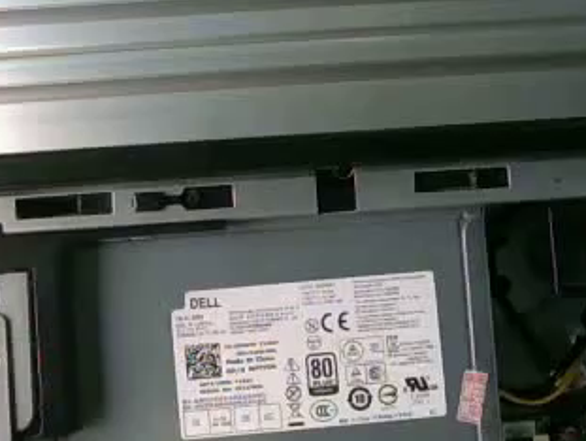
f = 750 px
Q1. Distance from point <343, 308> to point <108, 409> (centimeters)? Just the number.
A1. 7.4

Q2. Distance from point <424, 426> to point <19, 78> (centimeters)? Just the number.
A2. 27.6

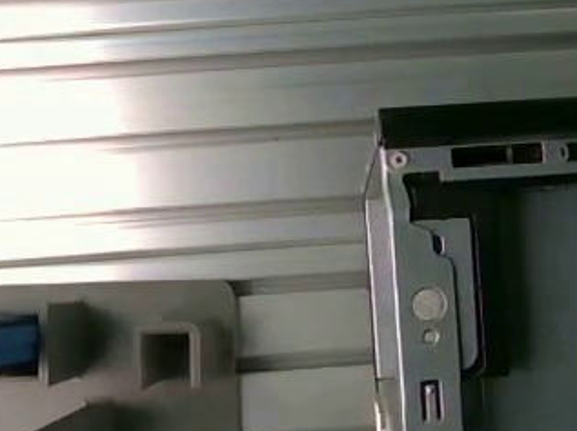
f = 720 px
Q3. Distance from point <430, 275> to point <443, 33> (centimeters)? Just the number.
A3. 21.6

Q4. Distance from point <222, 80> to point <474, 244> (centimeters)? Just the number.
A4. 21.9

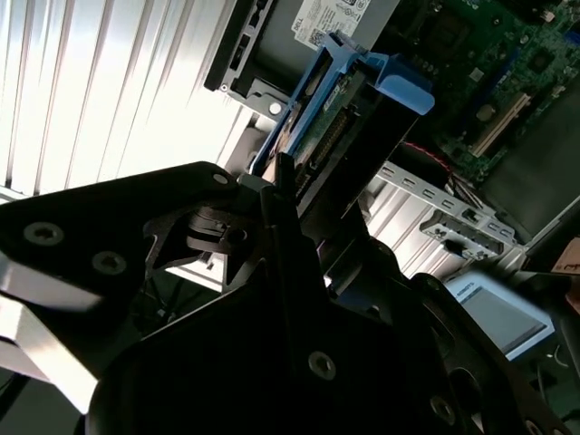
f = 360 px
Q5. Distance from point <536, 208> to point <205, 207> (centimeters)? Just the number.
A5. 40.7

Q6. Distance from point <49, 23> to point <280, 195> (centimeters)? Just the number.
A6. 45.3

